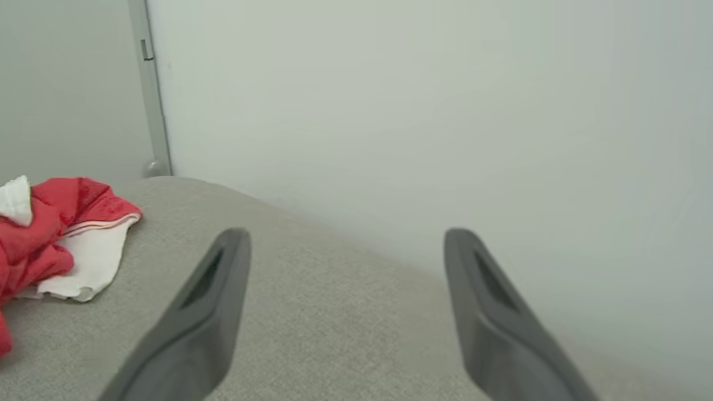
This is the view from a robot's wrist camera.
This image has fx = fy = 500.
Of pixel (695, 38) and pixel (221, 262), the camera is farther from pixel (695, 38).
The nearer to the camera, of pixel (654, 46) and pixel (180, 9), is pixel (654, 46).
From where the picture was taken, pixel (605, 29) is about 44.6 cm away.
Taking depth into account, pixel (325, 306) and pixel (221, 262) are 30.2 cm apart.
